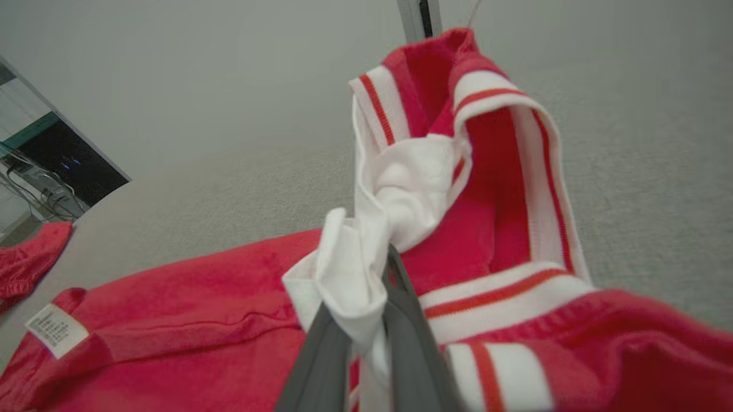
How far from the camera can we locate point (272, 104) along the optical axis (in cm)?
66.0

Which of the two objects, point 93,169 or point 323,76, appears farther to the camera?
point 93,169

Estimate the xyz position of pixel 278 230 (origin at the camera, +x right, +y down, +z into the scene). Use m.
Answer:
(-0.071, 0.002, 0.226)

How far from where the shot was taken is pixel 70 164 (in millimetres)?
1214

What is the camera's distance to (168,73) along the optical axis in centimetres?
63.9

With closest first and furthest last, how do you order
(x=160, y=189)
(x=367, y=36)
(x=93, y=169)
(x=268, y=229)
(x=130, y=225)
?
1. (x=268, y=229)
2. (x=130, y=225)
3. (x=160, y=189)
4. (x=367, y=36)
5. (x=93, y=169)

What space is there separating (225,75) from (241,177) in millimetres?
445

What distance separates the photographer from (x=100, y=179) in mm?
1331

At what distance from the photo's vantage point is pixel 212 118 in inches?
27.99

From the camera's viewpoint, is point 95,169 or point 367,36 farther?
point 95,169

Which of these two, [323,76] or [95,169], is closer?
[323,76]

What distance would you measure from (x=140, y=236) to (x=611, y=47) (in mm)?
777

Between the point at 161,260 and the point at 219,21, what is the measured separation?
538mm

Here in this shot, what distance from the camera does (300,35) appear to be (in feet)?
1.798

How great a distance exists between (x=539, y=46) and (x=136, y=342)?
2.256ft

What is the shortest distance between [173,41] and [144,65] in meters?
0.114

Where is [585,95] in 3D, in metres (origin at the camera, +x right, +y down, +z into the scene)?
(0.182, -0.111, 0.230)

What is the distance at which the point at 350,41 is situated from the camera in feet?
1.785

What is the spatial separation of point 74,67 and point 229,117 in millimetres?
397

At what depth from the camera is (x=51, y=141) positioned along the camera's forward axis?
115.7cm

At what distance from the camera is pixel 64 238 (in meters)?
0.397

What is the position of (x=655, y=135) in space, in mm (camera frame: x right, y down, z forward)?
(185, -59, 173)

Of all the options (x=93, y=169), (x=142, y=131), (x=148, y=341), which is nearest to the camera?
(x=148, y=341)
